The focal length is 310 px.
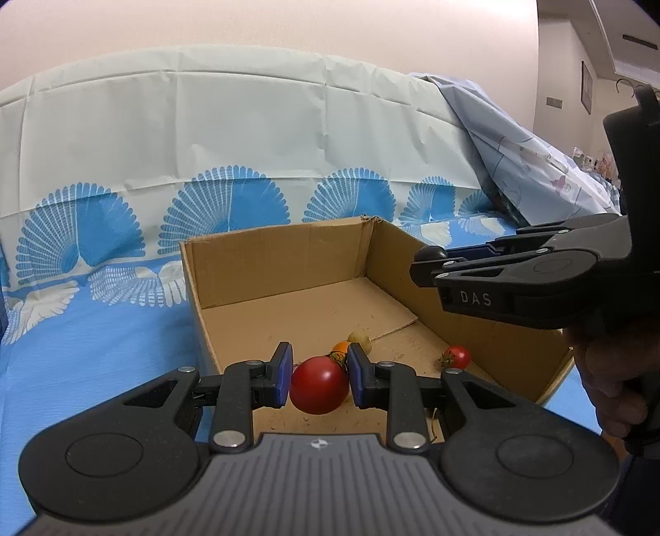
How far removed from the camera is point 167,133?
46.0 cm

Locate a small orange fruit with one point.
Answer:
(341, 347)

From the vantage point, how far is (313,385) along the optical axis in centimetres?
13.4

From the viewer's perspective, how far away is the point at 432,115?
2.585 feet

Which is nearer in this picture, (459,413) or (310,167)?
(459,413)

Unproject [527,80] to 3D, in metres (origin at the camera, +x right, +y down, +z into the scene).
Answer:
(1.259, -1.198, 1.273)

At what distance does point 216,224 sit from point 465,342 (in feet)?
1.546

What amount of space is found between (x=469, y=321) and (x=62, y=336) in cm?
55.7

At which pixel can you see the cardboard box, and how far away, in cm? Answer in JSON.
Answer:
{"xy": [285, 264], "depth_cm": 41.6}

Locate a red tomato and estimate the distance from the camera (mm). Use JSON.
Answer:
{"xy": [318, 391], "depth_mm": 133}

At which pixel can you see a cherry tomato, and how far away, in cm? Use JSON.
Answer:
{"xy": [456, 356], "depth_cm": 31.0}

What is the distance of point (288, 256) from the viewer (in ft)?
1.358

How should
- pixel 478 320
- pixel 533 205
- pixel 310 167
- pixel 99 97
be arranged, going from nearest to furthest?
pixel 478 320, pixel 99 97, pixel 310 167, pixel 533 205

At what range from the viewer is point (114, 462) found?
4.3 cm

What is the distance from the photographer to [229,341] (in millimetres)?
343

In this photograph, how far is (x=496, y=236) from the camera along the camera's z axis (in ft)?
2.709

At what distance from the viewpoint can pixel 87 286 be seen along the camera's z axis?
0.440m

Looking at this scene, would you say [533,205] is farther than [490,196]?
No

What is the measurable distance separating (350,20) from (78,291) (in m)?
0.979

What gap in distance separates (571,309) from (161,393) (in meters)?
0.144

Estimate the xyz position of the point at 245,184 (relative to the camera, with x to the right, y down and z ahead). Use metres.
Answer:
(-0.149, -0.178, 0.568)
